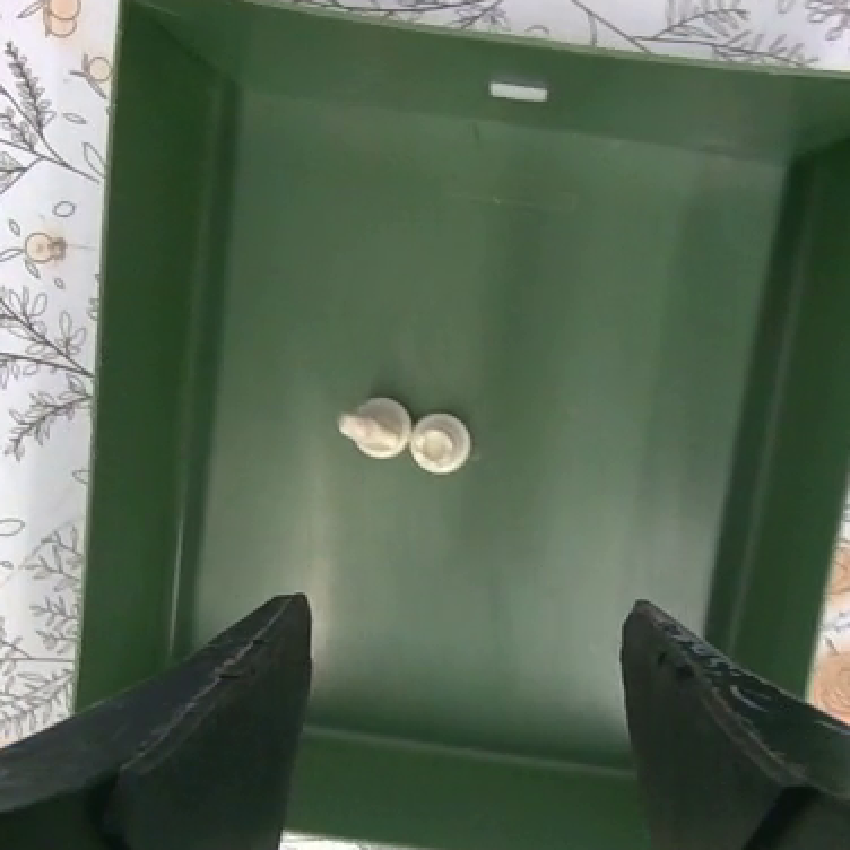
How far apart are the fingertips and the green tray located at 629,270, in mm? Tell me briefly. The separation between the fingertips and the green tray located at 629,270 measures 148 mm.
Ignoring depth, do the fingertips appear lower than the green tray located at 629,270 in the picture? Yes.
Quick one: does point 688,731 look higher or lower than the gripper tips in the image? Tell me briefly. Point 688,731 is lower in the image.
